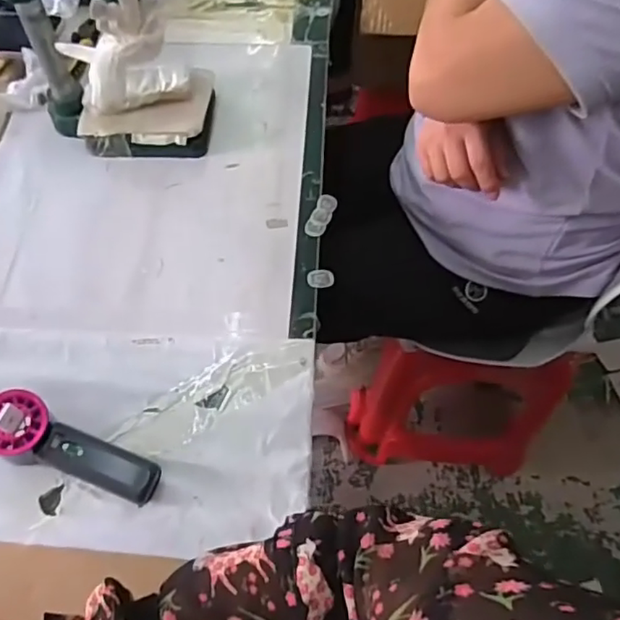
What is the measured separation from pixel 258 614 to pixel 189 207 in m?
0.452

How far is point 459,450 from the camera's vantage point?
4.206 feet

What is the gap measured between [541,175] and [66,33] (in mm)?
619

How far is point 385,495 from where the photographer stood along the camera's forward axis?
1.224m

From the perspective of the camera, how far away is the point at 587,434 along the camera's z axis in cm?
130.3

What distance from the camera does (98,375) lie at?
54.2 centimetres

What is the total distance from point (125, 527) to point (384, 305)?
533mm

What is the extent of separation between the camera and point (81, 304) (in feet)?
1.937

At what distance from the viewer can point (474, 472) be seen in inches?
49.21

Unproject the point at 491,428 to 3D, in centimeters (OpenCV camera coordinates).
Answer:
(37.1, 25.1, 126.0)

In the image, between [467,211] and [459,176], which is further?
[467,211]

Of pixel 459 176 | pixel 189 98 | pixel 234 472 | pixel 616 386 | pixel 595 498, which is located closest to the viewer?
pixel 234 472

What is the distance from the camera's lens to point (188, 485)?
0.498 m

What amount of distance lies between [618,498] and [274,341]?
98.9 centimetres

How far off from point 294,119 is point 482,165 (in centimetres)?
24.7

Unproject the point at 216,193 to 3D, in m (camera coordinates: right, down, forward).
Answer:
(-0.111, -0.134, 0.671)

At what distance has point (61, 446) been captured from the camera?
1.552ft

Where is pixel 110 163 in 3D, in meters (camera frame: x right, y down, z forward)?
(-0.243, -0.176, 0.686)

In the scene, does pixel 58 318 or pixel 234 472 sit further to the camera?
pixel 58 318

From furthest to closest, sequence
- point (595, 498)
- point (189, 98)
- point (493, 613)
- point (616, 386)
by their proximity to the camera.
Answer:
point (616, 386) → point (595, 498) → point (189, 98) → point (493, 613)

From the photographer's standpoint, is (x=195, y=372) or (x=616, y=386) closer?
(x=195, y=372)

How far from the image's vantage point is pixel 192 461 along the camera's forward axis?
0.508 meters

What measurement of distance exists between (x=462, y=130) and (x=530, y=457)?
2.909ft
